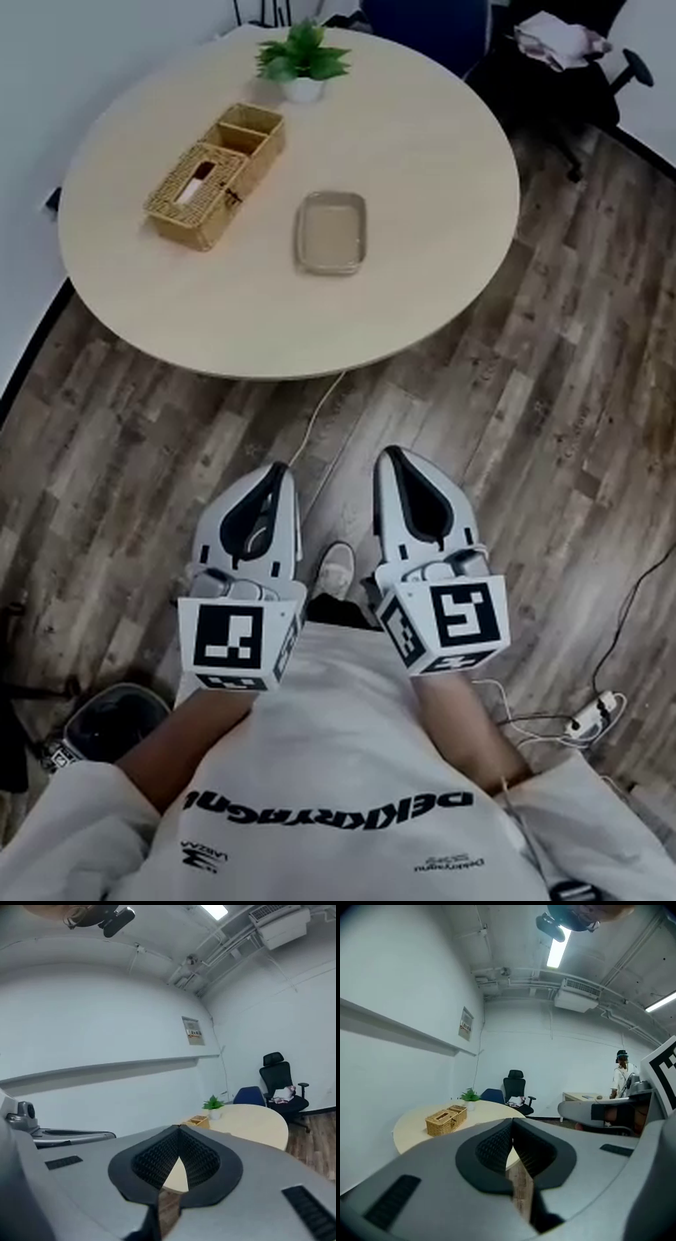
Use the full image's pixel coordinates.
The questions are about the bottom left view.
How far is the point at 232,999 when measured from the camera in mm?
1673

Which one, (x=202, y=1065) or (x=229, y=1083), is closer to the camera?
(x=202, y=1065)

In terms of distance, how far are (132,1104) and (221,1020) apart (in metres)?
2.22

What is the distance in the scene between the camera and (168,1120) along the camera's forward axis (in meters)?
1.39

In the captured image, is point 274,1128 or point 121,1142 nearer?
point 121,1142

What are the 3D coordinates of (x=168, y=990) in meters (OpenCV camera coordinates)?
(-0.024, -1.489, 1.700)

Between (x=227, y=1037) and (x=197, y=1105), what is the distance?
1454 mm

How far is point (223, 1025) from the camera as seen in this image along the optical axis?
1.95 metres

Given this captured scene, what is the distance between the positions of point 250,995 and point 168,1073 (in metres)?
2.03

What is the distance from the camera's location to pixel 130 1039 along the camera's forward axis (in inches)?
47.16

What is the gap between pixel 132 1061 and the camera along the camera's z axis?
1178 mm

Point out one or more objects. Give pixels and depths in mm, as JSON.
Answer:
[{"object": "table", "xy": [258, 1123], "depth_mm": 505}]

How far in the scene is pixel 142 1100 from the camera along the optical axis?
4.205 ft

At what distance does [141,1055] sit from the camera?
4.036ft

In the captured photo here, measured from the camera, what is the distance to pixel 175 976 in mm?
1651

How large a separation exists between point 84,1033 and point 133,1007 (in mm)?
686

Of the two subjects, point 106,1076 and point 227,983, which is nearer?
point 106,1076

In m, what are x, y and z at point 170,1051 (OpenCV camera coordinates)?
(0.026, -0.290, 1.446)
